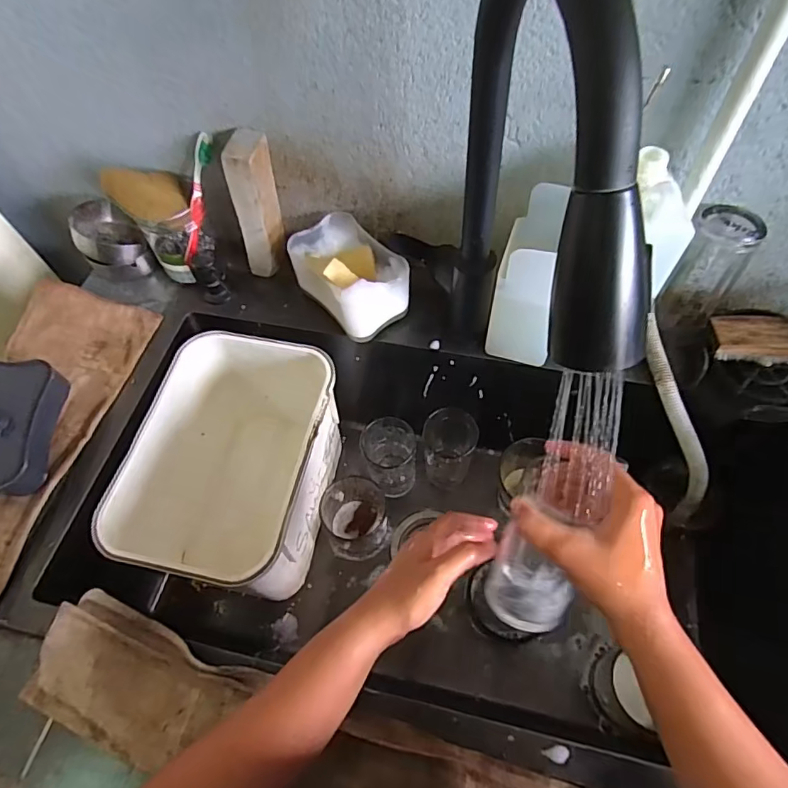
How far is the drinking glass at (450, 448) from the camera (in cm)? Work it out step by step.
Edges: (450, 407), (450, 488)
Real span ≈ 11.2 cm
Span in pixels = 488 - 407 = 81 px
Focal length ≈ 500 px
Distance from the camera = focal length × real span / span in pixels = 500 × 11.2 / 81 = 69.1 cm
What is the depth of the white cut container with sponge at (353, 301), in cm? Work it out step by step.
Edges: (308, 227), (399, 320)
Real span ≈ 15.5 cm
Span in pixels = √((399 - 308)² + (320 - 227)²) = 130 px
Distance from the camera = focal length × real span / span in pixels = 500 × 15.5 / 130 = 59.6 cm
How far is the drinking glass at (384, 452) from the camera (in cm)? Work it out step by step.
Edges: (389, 416), (389, 498)
Real span ≈ 11.0 cm
Span in pixels = 498 - 416 = 82 px
Distance from the camera = focal length × real span / span in pixels = 500 × 11.0 / 82 = 67.1 cm
